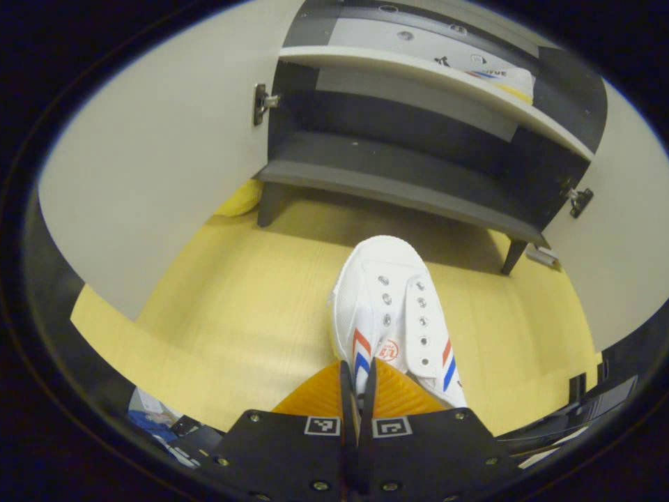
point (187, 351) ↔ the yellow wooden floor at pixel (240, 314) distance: 2.6 in
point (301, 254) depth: 8.9 in
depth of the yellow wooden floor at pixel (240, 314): 6.8 in
